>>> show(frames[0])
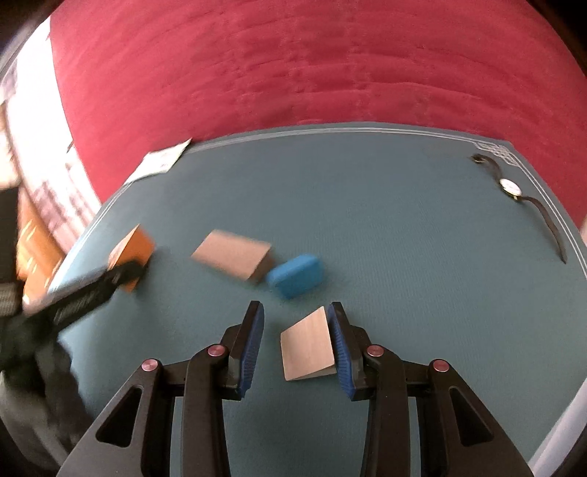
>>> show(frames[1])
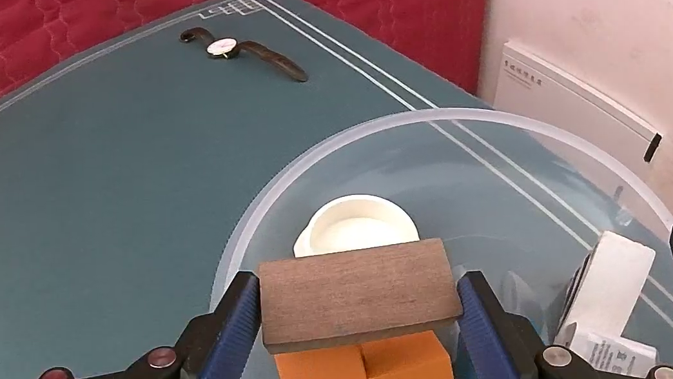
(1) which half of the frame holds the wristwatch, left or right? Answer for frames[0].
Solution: right
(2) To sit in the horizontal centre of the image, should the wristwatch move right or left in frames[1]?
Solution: right
